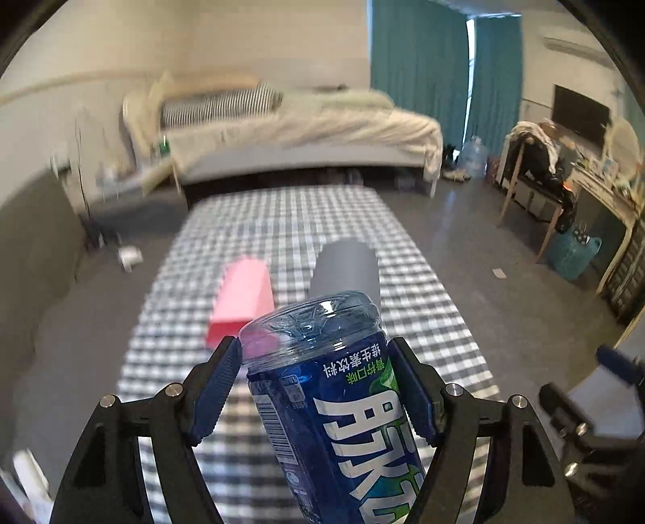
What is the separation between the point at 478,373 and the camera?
19.9cm

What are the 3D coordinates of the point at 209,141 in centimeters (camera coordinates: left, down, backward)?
(65.1, -84.5, -130.1)

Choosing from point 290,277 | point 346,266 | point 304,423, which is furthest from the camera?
point 290,277

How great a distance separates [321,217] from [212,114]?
149.9cm

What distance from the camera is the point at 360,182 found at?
168.6cm

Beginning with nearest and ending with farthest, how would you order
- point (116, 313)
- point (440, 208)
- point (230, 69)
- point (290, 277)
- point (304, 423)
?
point (304, 423) → point (290, 277) → point (116, 313) → point (440, 208) → point (230, 69)

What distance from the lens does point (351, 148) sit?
143.8cm

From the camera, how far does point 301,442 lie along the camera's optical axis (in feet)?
0.255

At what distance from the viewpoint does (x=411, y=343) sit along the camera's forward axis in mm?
235

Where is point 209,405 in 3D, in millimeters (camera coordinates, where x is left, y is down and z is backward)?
(36, 46, -74)

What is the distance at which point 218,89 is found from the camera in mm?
1281

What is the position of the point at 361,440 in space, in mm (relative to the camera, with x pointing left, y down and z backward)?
(-18, 59, -74)

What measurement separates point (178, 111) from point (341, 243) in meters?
1.798

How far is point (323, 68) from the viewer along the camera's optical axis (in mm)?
2130

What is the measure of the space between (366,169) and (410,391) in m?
2.131

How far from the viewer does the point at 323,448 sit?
0.074 m

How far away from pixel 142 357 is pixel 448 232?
1.553 m

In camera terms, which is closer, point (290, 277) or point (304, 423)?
point (304, 423)

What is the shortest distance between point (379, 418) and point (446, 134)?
3.910 meters

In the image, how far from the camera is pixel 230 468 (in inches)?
5.73

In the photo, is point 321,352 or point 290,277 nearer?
point 321,352

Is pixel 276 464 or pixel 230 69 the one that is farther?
pixel 230 69

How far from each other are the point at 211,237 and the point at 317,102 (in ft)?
6.010
